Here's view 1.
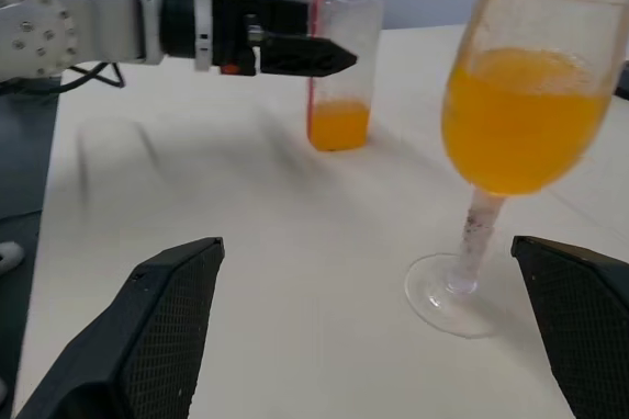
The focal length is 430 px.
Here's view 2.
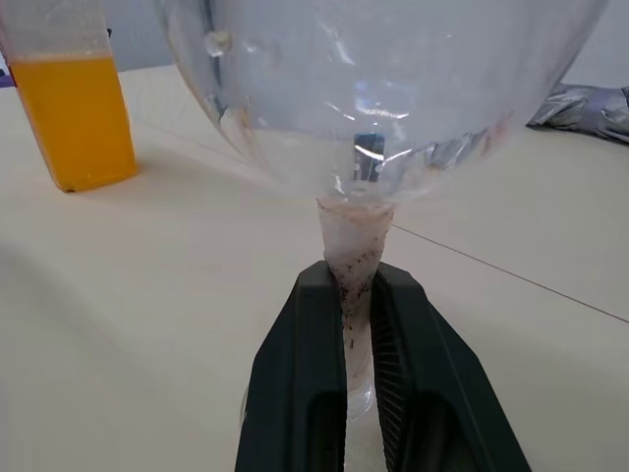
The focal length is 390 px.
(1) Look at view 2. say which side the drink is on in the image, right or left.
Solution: Left
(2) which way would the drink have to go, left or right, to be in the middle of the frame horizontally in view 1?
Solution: Left
